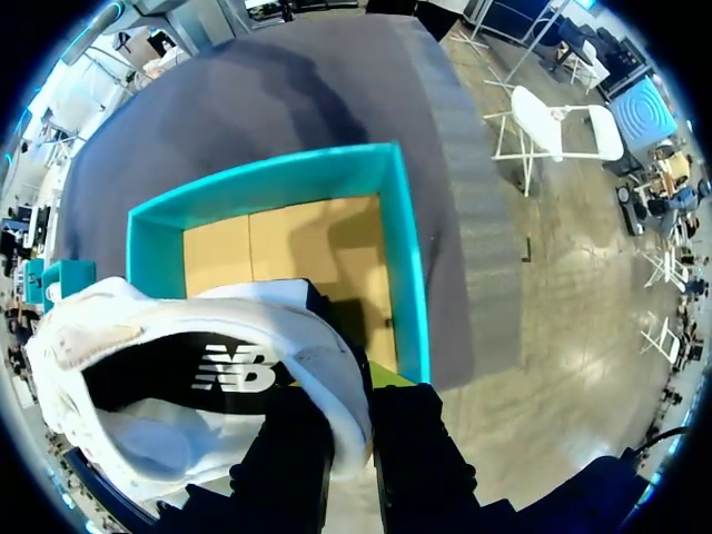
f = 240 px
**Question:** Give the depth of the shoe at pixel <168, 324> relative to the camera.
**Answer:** Close to 7.1 cm.

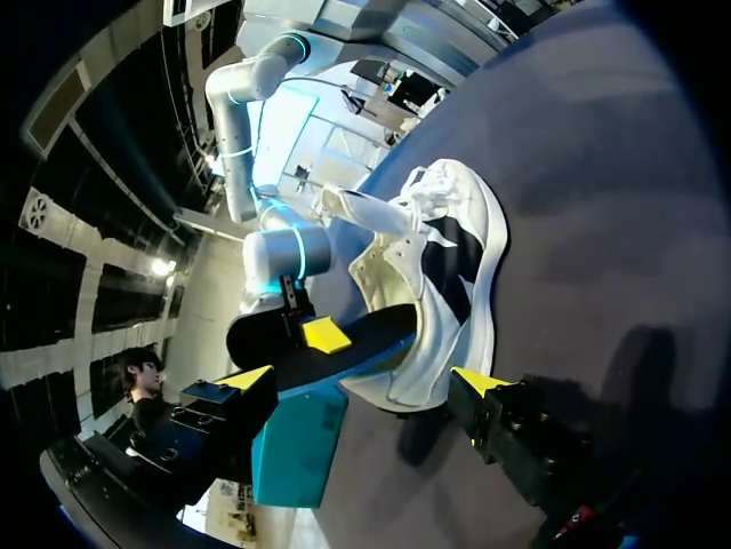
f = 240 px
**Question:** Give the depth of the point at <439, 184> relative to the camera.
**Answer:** Close to 22.1 cm.

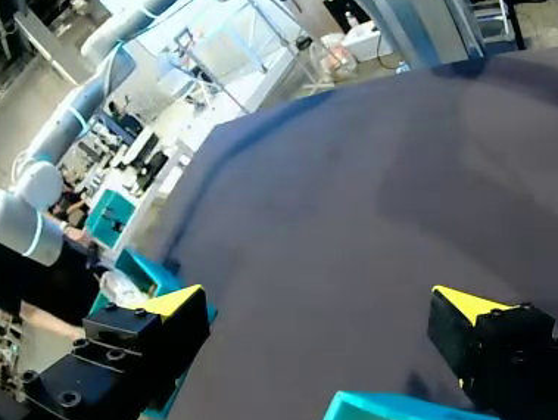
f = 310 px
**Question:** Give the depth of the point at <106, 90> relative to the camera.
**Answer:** Close to 65.9 cm.

